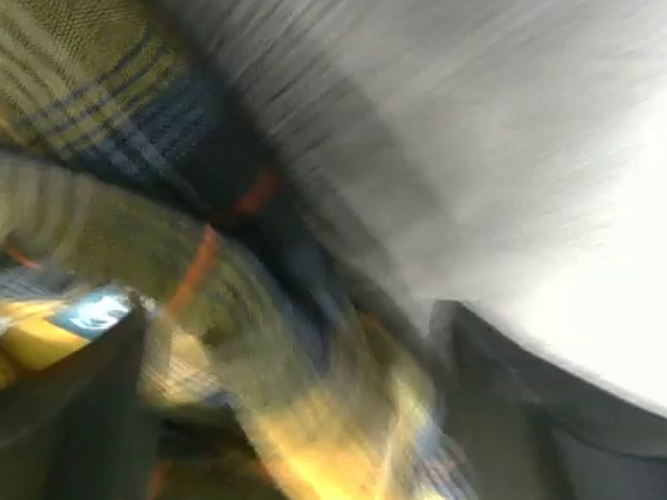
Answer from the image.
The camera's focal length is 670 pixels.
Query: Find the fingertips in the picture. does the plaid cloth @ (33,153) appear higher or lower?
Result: Higher.
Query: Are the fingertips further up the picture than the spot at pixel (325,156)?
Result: No.
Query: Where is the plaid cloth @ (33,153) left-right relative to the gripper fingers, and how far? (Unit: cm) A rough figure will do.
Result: Left 4 cm.
